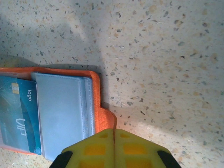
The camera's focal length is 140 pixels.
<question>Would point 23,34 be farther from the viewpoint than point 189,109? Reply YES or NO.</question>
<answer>YES</answer>
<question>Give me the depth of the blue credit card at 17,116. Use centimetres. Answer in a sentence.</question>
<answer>The photo places the blue credit card at 17,116 at a depth of 13.6 centimetres.</answer>
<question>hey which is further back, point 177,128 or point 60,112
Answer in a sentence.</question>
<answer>In this photo, of point 177,128 and point 60,112, the more distant one is point 60,112.</answer>
